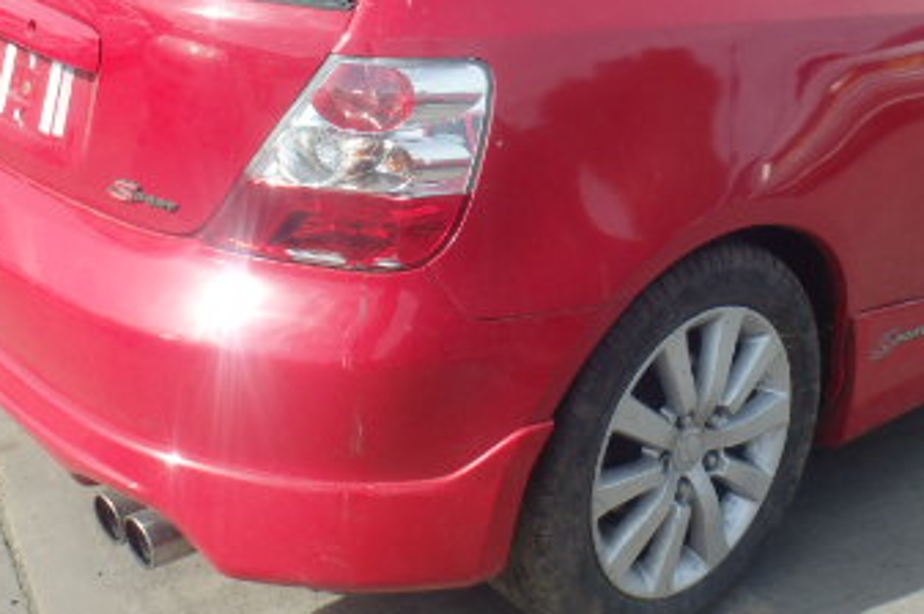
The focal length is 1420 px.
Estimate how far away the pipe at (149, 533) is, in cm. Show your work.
Edge pixels: (94, 493), (179, 560)
Real span ≈ 14.7 cm
Span in pixels = √((179 - 94)² + (560 - 493)²) = 108 px
Depth = focal length · real span / span in pixels = 1420 · 14.7 / 108 = 193.3 cm
